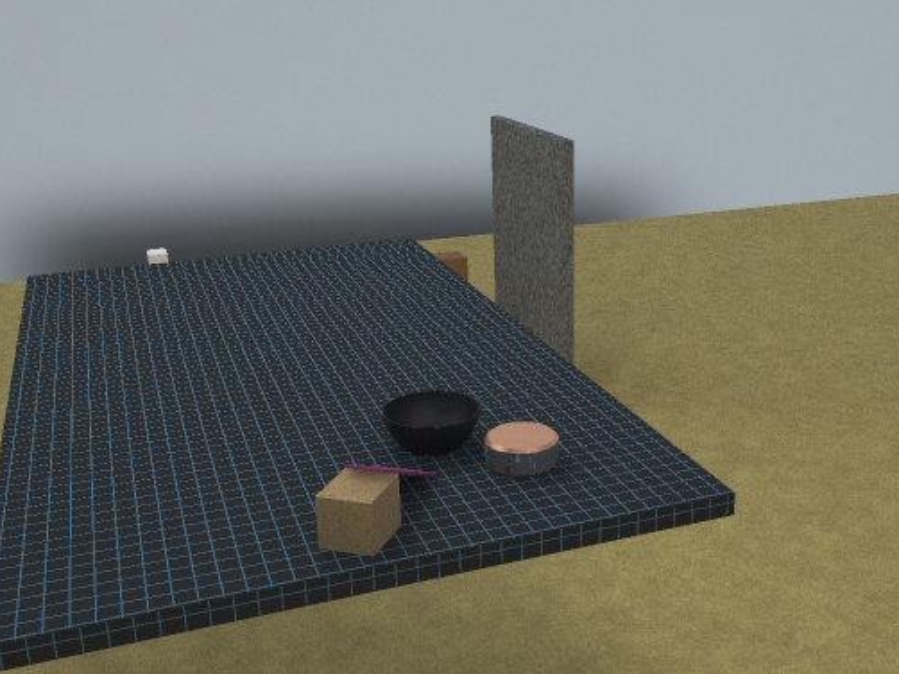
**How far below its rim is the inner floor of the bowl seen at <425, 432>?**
approximately 3.9 cm

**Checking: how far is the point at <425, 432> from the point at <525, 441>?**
approximately 11.5 cm

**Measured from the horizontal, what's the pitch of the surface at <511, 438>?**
approximately 1 degree

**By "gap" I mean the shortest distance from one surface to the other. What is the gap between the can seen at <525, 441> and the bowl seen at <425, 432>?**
approximately 2.2 cm

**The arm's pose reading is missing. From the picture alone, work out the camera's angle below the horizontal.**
approximately 18 degrees

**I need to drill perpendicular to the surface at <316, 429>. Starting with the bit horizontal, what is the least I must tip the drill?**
approximately 90 degrees

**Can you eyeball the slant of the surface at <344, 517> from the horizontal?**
approximately 90 degrees

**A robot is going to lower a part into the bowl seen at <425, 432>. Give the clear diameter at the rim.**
approximately 11.4 cm

